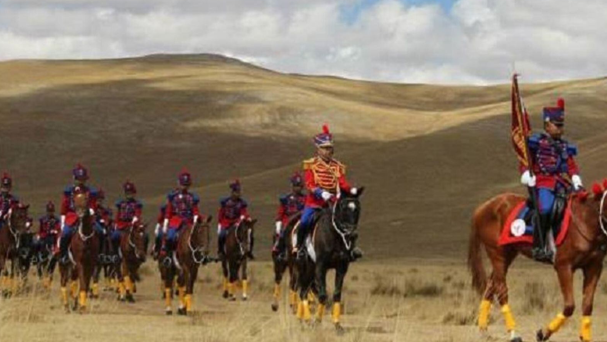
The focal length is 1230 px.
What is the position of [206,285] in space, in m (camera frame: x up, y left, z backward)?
(-3.38, 2.88, -36.43)

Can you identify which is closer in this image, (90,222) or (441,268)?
(90,222)

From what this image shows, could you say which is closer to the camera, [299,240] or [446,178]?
[299,240]

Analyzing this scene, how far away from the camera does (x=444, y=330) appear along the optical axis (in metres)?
17.8

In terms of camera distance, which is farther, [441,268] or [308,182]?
[441,268]

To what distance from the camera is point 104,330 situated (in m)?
17.2

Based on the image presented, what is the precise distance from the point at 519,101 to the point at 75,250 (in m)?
9.78

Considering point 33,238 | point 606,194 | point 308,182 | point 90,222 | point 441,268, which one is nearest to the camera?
point 606,194

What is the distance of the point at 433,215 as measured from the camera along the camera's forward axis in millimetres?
65452

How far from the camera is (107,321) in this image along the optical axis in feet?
65.1

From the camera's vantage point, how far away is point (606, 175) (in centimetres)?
7197

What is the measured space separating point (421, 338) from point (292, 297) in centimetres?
531

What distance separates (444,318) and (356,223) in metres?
3.92

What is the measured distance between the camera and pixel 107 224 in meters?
29.5

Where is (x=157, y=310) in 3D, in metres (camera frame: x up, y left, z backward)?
(-2.88, 3.03, -25.44)

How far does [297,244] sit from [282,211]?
25.8 feet

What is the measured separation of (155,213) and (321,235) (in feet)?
178

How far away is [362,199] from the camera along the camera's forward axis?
237ft

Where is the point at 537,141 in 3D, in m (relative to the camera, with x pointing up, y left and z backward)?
(0.39, -3.05, -16.03)

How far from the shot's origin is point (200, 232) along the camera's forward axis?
76.4 ft

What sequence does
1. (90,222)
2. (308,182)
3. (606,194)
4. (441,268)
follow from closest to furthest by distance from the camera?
(606,194), (308,182), (90,222), (441,268)

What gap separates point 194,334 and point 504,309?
419cm

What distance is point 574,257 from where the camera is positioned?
611 inches
